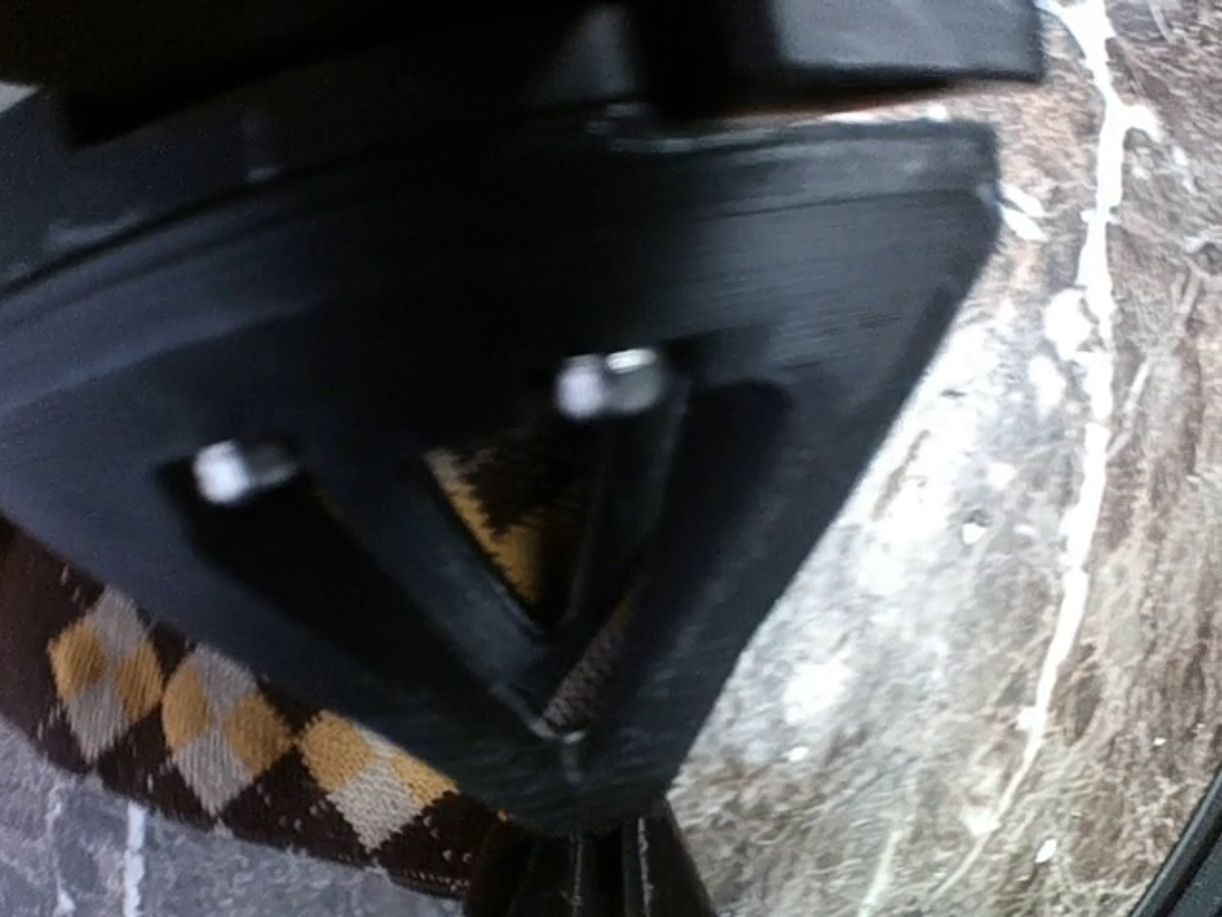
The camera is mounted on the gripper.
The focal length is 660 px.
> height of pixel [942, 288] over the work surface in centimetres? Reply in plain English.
It's 6.3 centimeters up.
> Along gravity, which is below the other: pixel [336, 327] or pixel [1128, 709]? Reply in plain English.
It's pixel [1128, 709].
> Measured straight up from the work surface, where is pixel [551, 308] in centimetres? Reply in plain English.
It's 6.8 centimeters up.
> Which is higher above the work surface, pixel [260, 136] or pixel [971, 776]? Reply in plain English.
It's pixel [260, 136].
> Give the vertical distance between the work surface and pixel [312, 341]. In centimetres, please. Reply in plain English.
Its height is 7.1 centimeters.
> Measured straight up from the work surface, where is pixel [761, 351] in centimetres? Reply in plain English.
It's 6.3 centimeters up.
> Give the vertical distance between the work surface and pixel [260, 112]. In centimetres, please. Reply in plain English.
It's 7.8 centimeters up.
